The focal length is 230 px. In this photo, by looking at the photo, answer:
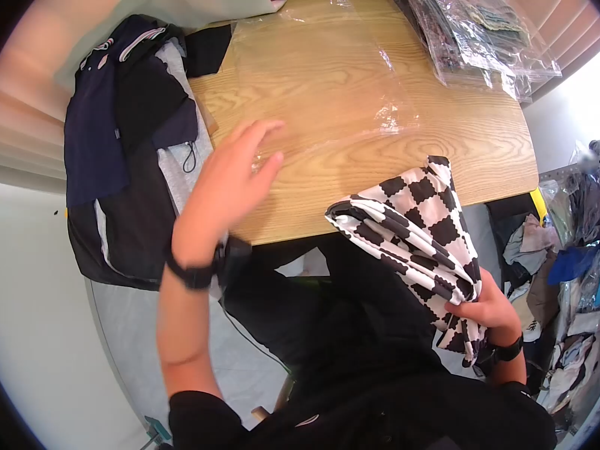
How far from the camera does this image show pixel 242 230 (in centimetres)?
35.7

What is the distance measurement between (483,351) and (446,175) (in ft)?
0.929

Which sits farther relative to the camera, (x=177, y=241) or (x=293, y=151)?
(x=293, y=151)

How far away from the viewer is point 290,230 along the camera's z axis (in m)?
0.351

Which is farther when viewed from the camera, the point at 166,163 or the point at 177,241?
the point at 166,163

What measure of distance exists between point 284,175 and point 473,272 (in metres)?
0.309

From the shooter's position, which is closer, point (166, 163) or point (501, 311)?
point (501, 311)

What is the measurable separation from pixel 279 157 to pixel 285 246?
293 millimetres

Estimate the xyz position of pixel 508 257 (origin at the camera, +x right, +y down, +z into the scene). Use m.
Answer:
(1.006, 0.171, 0.765)

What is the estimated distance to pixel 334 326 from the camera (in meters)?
0.451

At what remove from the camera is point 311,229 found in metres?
0.347

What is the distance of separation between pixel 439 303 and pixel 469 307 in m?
0.045

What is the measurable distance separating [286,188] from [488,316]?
35.2 centimetres

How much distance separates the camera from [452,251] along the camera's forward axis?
0.799 ft

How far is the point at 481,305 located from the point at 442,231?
11.6 centimetres

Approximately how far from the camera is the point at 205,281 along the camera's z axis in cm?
22.6

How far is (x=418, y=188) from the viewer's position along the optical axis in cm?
28.5

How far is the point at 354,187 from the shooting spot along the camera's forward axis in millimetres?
343

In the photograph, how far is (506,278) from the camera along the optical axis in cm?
80.5

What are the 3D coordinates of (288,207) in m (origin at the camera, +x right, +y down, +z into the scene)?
(-0.018, -0.026, 0.353)

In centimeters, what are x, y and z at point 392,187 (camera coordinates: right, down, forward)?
(13.1, -5.3, 30.6)
